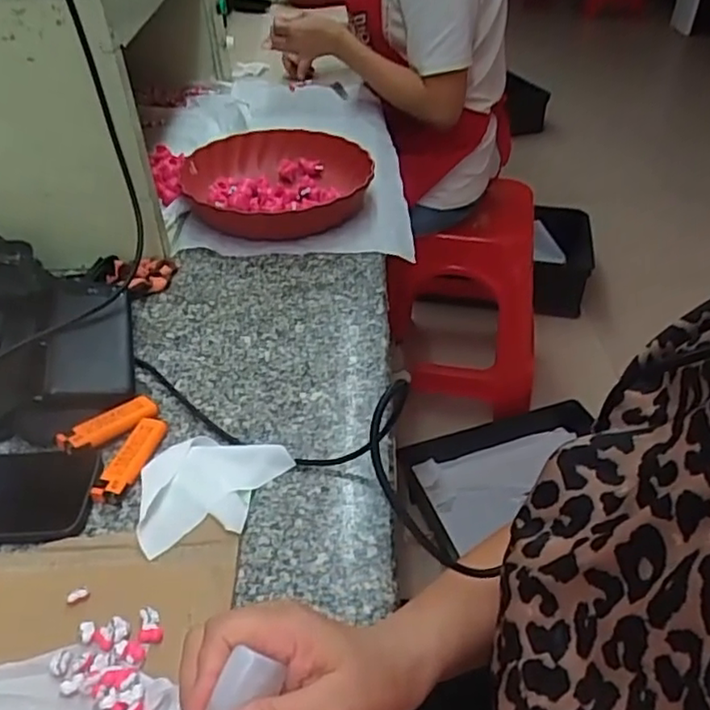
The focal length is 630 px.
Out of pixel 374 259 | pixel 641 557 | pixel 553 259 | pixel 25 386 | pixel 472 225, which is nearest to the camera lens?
pixel 641 557

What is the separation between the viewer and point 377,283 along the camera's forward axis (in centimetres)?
70.8

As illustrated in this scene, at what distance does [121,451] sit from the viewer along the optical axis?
1.649 ft

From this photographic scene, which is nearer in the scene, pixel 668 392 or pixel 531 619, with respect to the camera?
pixel 531 619

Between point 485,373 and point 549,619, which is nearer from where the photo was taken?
point 549,619

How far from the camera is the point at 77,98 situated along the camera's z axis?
24.95 inches

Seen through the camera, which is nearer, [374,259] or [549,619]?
[549,619]

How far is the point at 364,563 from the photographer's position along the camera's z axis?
441 mm

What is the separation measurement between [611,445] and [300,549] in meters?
0.236

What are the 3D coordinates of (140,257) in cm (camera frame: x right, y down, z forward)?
(-23.7, -10.7, 69.7)

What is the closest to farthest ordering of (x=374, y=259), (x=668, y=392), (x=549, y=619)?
(x=549, y=619) → (x=668, y=392) → (x=374, y=259)

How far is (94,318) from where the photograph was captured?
1.965ft

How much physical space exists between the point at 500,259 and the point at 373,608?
3.507 feet

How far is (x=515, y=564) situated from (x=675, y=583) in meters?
0.088

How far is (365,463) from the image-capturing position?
506 millimetres

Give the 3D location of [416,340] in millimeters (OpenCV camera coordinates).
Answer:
(177, -41, 1813)

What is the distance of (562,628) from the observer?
0.888ft

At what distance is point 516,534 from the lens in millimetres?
318

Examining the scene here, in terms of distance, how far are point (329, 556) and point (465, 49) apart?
87.6 cm

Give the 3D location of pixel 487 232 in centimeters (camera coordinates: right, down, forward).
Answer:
(27.8, -25.6, 132.3)

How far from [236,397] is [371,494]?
16.2 centimetres

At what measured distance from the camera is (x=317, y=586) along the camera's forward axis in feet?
1.402

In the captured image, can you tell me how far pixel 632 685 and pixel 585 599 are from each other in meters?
0.040
